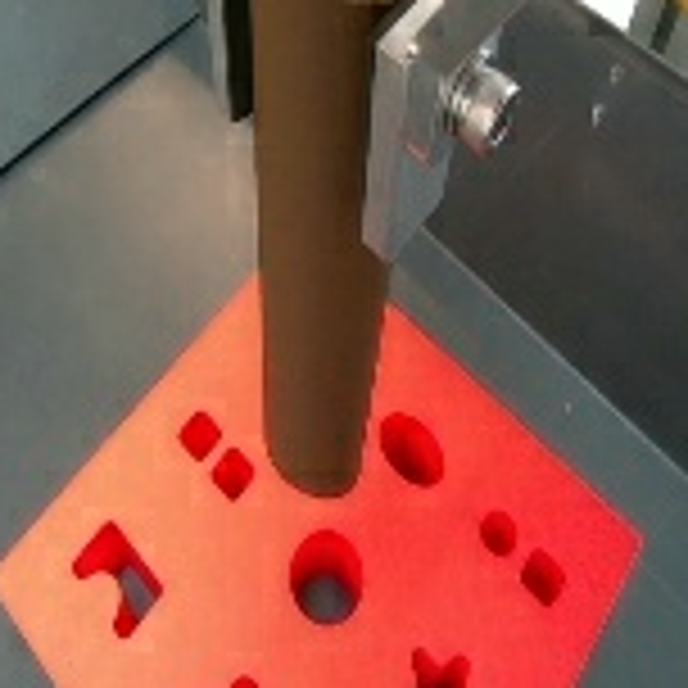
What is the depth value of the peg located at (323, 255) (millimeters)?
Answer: 160 mm
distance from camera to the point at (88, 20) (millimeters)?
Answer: 527 mm
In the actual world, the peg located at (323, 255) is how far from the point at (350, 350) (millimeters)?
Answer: 31 mm
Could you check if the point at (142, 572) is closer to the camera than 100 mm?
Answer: no
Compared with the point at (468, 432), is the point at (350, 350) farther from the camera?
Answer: no
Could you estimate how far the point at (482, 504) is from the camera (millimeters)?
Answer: 366 mm
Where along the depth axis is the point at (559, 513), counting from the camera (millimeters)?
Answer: 367 mm
